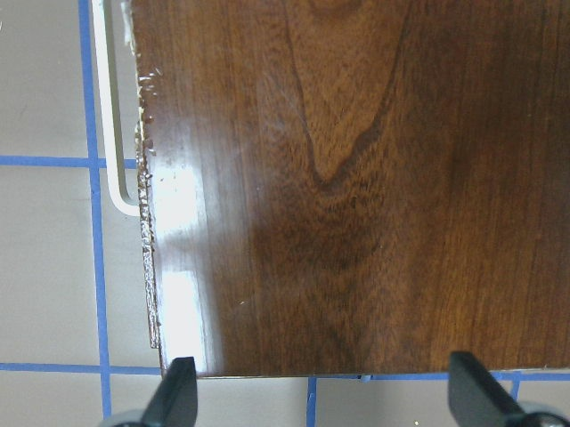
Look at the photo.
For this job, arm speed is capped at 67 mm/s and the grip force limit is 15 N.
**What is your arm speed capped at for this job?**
67 mm/s

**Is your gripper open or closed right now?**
Your gripper is open.

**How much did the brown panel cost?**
Can't tell from the photo.

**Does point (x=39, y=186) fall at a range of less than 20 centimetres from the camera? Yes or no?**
No

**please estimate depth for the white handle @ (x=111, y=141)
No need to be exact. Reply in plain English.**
Looks like 28 centimetres.

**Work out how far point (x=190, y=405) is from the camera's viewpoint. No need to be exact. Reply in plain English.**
Somewhere near 14 centimetres.

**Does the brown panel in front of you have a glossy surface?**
Yes, its surface is shiny and reflects light.

